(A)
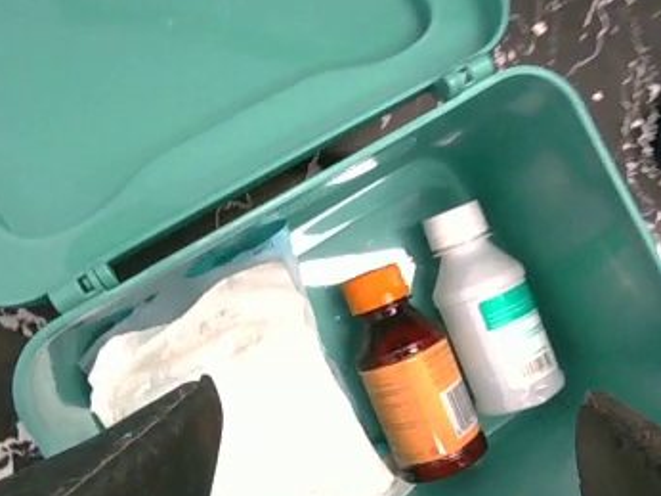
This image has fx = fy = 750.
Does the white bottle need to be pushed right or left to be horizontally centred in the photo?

Left.

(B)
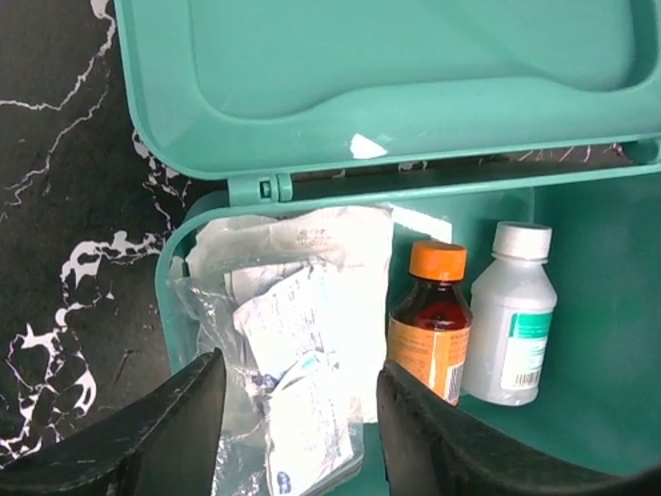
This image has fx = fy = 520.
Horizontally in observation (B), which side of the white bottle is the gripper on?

Left.

